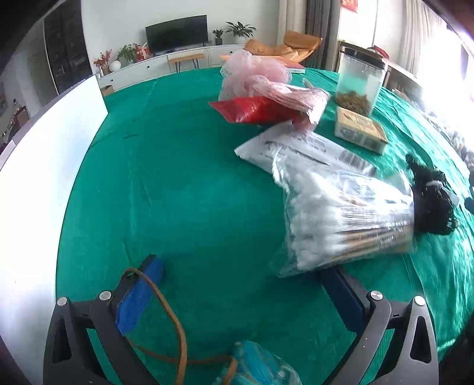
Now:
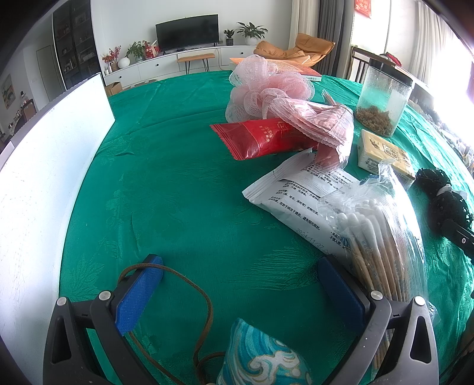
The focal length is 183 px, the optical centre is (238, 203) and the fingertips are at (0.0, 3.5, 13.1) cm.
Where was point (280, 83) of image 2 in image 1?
[262, 70]
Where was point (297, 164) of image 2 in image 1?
[279, 131]
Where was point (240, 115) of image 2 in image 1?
[231, 97]
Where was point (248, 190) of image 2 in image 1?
[239, 149]
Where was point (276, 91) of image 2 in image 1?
[259, 77]
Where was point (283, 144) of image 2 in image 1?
[266, 116]
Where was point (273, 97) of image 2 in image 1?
[257, 82]
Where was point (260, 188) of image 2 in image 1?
[249, 147]
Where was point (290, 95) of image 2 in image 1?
[270, 79]
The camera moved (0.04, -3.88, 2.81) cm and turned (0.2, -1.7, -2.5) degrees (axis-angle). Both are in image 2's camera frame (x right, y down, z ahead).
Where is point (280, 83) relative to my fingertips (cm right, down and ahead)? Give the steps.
In image 1: (262, 70)
Lens distortion: too large to triangulate
Estimated depth ≈ 13.9 cm
Right of the camera ≈ 3.9 cm
Down from the camera ≈ -11.1 cm
From the fingertips = (right, down, depth) - fingertips = (3.9, -11.1, 13.9) - (0.0, 3.5, 13.1) = (3.9, -14.6, 0.8) cm
Between the fingers? no
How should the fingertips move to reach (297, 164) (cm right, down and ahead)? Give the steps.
In image 1: (279, 131)
Lens distortion: too large to triangulate
Estimated depth ≈ 14.6 cm
Right of the camera ≈ 5.0 cm
Down from the camera ≈ -3.2 cm
From the fingertips = (right, down, depth) - fingertips = (5.0, -3.2, 14.6) - (0.0, 3.5, 13.1) = (5.0, -6.7, 1.5) cm
Between the fingers? no
